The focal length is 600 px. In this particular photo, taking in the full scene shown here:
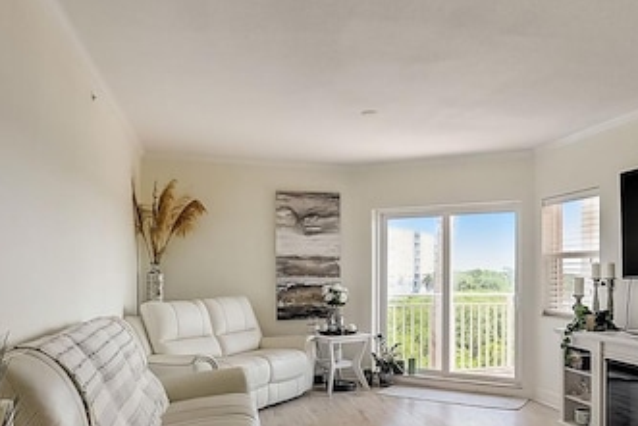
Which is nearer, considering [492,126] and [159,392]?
[159,392]

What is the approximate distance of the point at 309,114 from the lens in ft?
15.1

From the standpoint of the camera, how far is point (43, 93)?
2.86 meters

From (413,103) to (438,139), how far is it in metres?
1.21

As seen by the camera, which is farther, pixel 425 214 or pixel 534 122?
pixel 425 214

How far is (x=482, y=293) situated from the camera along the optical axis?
6104 millimetres

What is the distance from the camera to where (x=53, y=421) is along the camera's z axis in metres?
1.91

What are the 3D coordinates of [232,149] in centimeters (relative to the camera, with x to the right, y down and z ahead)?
(-81, -61, 611)

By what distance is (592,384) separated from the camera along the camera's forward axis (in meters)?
3.91

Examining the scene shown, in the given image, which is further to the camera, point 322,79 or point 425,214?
point 425,214

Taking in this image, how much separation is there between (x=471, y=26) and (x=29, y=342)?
2.35 m

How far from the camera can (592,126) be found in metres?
4.68

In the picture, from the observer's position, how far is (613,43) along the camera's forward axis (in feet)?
9.76

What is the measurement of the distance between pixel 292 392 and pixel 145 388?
2756 millimetres

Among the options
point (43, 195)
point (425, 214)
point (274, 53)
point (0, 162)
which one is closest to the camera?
point (0, 162)

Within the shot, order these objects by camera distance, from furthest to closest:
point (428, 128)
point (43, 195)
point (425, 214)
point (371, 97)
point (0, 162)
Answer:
point (425, 214) → point (428, 128) → point (371, 97) → point (43, 195) → point (0, 162)

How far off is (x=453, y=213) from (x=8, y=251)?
469cm

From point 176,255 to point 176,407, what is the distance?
3.22 meters

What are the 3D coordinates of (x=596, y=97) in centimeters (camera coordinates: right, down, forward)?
(188, -78, 391)

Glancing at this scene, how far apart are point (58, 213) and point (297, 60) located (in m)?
1.44

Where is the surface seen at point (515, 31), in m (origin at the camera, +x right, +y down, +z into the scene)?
(0.96, -0.88, 2.90)

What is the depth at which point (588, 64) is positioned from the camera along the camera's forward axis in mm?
3303

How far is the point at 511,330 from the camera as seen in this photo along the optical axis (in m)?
5.85
